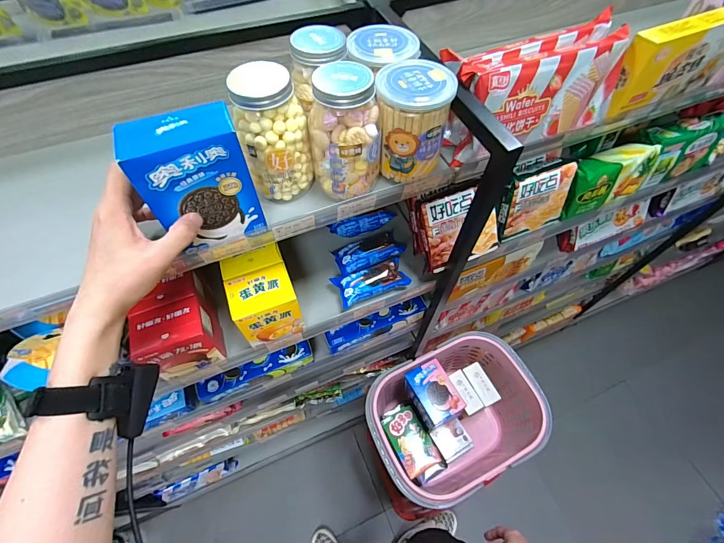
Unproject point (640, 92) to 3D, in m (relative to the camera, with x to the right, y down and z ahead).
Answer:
(0.388, -0.249, 0.488)

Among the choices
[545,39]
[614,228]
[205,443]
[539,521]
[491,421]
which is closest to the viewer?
[545,39]

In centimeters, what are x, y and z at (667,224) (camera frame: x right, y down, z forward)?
(90.8, -14.0, 104.1)

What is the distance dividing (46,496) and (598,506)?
186.3cm

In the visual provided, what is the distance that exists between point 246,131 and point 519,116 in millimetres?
333

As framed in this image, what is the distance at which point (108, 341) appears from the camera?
317 mm

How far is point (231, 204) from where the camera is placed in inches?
14.21

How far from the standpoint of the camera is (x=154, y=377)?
37.6 cm

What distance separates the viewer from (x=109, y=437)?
0.31m

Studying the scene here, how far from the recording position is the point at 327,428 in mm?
1384

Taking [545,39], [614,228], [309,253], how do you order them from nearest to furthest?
[545,39]
[309,253]
[614,228]

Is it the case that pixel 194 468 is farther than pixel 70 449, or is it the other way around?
pixel 194 468

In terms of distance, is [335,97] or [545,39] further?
[545,39]

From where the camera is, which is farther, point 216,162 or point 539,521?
point 539,521

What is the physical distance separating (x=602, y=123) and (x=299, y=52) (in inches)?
17.35

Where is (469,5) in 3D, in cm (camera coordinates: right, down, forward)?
(17.6, -43.6, 57.4)

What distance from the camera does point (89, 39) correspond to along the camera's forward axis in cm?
55.9

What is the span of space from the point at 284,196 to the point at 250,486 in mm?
1333

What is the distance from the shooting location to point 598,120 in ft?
1.66

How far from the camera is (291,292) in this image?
480 mm

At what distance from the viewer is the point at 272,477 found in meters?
1.37

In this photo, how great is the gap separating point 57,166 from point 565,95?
0.69 metres

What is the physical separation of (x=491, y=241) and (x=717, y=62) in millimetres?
413
